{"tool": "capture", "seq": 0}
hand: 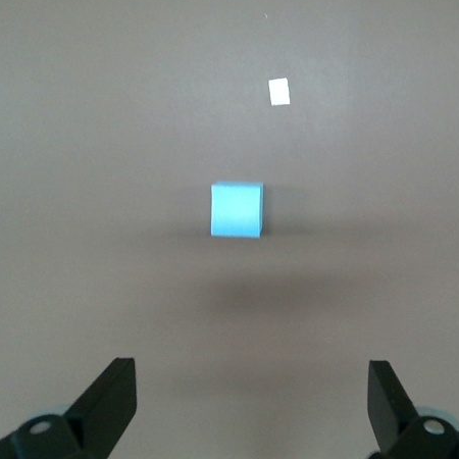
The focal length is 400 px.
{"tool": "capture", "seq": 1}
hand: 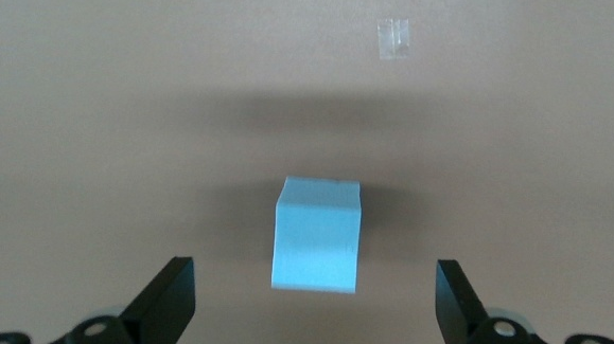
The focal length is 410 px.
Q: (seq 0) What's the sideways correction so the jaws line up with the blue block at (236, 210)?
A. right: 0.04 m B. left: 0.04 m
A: B
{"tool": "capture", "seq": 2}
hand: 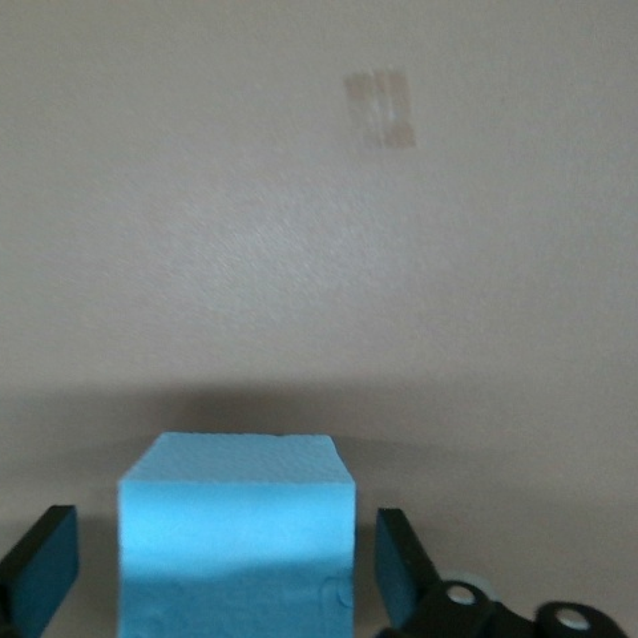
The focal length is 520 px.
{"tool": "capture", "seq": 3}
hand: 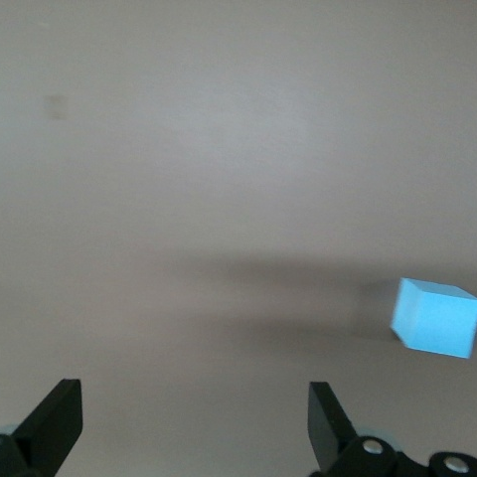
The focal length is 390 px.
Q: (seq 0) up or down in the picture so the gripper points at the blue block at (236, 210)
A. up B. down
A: A
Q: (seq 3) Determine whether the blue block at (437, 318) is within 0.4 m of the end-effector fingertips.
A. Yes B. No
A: A
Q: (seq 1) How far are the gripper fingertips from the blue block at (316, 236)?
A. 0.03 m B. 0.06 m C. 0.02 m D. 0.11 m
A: D
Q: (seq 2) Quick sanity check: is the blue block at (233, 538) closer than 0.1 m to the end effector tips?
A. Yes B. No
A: A
